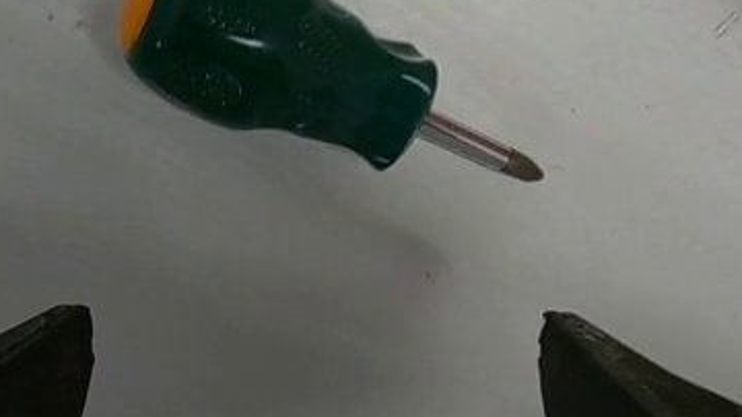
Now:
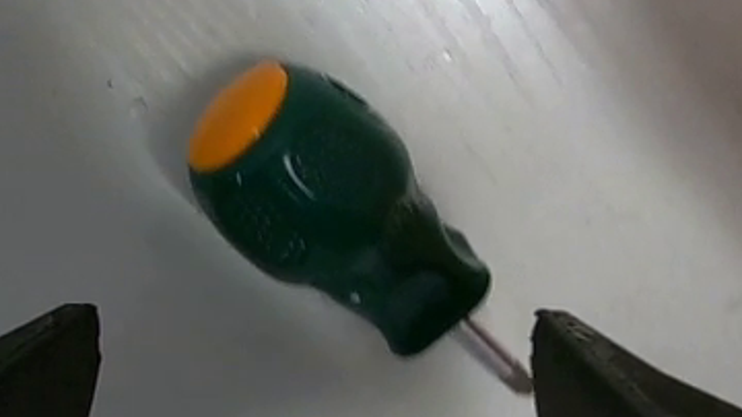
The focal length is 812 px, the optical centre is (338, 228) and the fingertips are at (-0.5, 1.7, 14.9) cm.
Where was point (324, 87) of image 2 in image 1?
out of view
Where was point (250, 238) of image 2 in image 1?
[196, 97]
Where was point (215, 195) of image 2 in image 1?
[145, 65]
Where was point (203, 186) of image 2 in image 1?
[136, 65]
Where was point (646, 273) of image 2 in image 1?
[613, 24]
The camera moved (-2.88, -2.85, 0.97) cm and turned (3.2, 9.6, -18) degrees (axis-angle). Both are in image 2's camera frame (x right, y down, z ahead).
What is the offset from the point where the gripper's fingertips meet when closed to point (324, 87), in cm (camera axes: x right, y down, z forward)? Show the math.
Same point in image 1: out of view, so can't triangulate
Estimated depth ≈ 13.3 cm
Right of the camera = (x - centre x) · depth / focal length = (324 - 338) · 13.3 / 812 = -0.2 cm
Down from the camera = (y - centre y) · depth / focal length = (87 - 228) · 13.3 / 812 = -2.3 cm
Offset = (right, down, depth) - fingertips = (-0.2, -2.3, 13.3) - (-0.5, 1.7, 14.9) = (0.3, -4.0, -1.6) cm
Between the fingers? no
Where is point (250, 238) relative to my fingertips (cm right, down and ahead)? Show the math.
Same point in image 1: (196, 97)
Lens distortion: small
Without the rotation = (196, 97) rotated by (-3.2, -9.6, 18) degrees = (97, 78)
Shift in y = 78 - 238 = -160 px
Pixels from centre = 78 - 228 = -150 px
Depth = (focal length · move down - pixels from centre · move ahead) / shift = (812 · (-2.85) - (-150) · 0.97) / (-160) = (-2314.2 - (-145.5)) / (-160) = -2168.7 / (-160) = 13.6 cm
Right of the camera = (x - centre x) · depth / focal length = (250 - 338) · 13.6 / 812 = -1.5 cm
Down from the camera = (y - centre y) · depth / focal length = (238 - 228) · 13.6 / 812 = 0.2 cm
Offset = (right, down, depth) - fingertips = (-1.5, 0.2, 13.6) - (-0.5, 1.7, 14.9) = (-1.0, -1.5, -1.3) cm
Between the fingers? no
